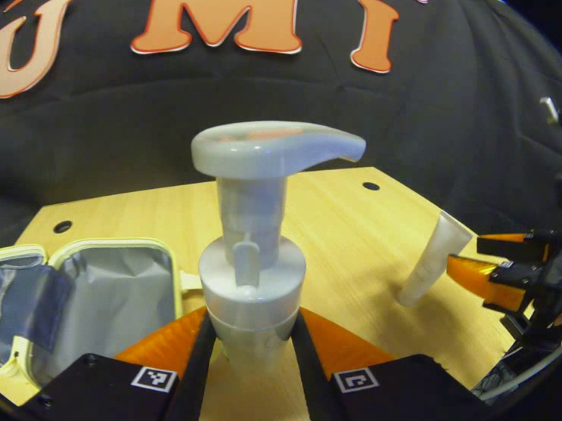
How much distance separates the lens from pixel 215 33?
1.169ft

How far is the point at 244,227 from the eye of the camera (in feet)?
0.27

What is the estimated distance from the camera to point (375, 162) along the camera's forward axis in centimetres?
79.9

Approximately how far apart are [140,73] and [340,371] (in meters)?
0.57

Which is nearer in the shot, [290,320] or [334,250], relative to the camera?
[290,320]

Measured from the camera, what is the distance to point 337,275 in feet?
1.28

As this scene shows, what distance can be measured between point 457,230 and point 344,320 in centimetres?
20.8

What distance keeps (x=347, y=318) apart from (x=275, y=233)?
0.972 ft

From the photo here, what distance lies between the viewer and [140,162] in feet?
1.69

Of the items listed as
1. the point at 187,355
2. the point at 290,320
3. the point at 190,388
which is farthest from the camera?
the point at 290,320

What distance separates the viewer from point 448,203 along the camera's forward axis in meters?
0.83

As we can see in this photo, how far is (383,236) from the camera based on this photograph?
0.51 m

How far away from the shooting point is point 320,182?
739mm

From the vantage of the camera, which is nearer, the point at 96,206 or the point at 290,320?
the point at 290,320

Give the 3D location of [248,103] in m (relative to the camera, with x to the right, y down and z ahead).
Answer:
(-0.070, -0.282, 0.510)

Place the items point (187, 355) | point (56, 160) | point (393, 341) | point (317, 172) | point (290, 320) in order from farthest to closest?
point (317, 172)
point (56, 160)
point (393, 341)
point (290, 320)
point (187, 355)

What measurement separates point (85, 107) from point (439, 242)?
69.8 cm

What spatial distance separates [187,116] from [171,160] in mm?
138

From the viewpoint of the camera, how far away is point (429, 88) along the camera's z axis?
599 millimetres

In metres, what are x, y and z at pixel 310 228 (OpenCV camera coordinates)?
(0.063, 0.043, 0.506)

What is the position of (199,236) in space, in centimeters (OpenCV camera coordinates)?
(-16.1, 5.8, 45.7)

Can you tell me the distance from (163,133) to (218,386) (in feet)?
1.84
